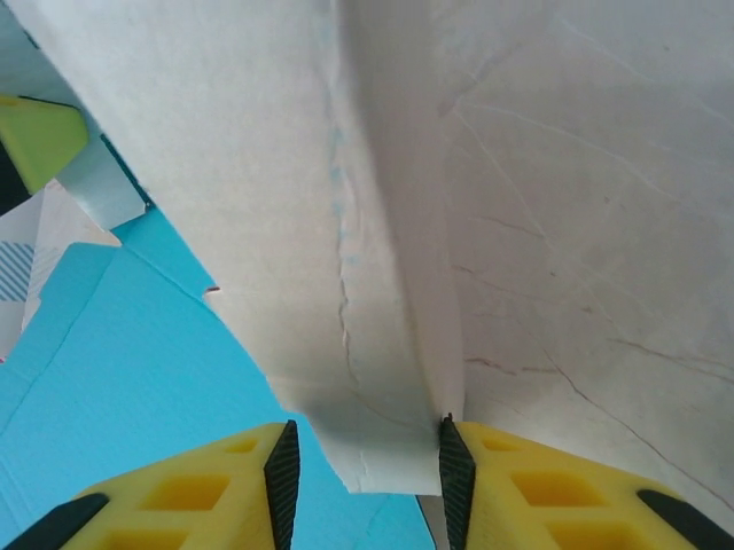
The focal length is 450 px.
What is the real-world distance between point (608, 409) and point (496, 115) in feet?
0.29

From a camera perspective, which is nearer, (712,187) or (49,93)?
(712,187)

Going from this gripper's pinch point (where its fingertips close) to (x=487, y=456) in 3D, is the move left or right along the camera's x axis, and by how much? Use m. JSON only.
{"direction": "right", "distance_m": 0.019}

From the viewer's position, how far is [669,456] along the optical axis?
99mm

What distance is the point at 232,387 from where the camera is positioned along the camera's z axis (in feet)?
0.67

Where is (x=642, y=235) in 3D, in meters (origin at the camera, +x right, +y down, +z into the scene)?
(0.067, -0.010, 0.107)

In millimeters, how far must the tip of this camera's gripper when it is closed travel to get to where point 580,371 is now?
59

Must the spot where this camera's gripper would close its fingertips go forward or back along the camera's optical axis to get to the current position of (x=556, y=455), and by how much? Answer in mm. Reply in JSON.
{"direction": "back", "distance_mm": 21}

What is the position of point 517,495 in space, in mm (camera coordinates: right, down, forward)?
(22, 30, 62)

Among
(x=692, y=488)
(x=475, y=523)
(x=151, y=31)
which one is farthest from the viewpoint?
(x=692, y=488)

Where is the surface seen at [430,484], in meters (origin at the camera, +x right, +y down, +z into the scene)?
(0.019, 0.057, 0.122)

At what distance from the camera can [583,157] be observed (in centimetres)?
11.8

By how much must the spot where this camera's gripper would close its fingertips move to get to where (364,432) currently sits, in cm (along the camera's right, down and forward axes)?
(-0.1, 0.2, 1.3)

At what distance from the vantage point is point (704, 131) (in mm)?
100

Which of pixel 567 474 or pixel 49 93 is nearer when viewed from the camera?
pixel 567 474

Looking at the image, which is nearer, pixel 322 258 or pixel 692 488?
pixel 322 258

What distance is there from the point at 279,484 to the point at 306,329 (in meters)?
0.03

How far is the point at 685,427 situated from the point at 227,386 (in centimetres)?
17.1

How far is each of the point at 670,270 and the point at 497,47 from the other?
0.08 metres

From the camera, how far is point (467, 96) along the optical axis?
14.5cm

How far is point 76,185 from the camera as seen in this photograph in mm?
215

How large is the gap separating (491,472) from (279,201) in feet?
0.17

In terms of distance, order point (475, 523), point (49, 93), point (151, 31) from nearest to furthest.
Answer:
point (151, 31) → point (475, 523) → point (49, 93)

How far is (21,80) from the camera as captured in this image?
0.18m

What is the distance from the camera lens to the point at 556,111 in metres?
0.12

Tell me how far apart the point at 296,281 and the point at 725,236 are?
9.2 centimetres

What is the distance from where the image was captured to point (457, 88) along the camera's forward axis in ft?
0.49
